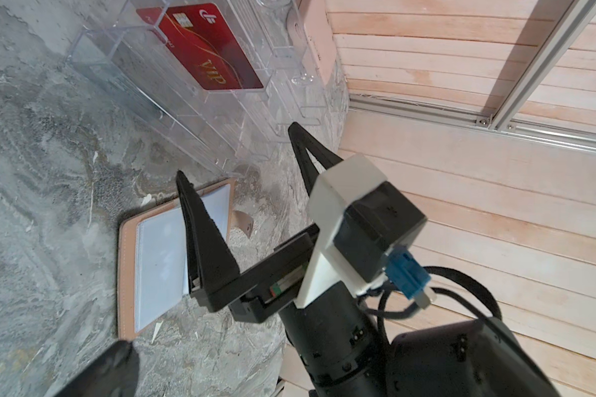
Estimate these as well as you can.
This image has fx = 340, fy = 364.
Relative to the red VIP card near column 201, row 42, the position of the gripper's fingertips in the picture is lower.
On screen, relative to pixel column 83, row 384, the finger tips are higher.
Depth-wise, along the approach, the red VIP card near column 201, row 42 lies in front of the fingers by 6.6 in.
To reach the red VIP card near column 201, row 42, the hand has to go left.
